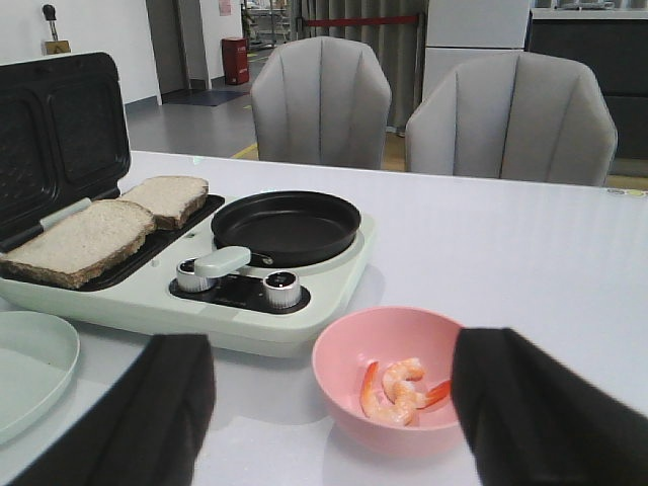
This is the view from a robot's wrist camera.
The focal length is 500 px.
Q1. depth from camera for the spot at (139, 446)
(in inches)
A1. Approximately 3 in.

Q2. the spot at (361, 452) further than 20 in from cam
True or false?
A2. False.

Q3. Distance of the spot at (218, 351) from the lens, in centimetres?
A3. Approximately 46 cm.

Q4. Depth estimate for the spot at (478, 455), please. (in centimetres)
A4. Approximately 9 cm.

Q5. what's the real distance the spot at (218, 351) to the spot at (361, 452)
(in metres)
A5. Approximately 0.17 m.

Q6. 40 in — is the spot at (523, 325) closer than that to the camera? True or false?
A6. True.

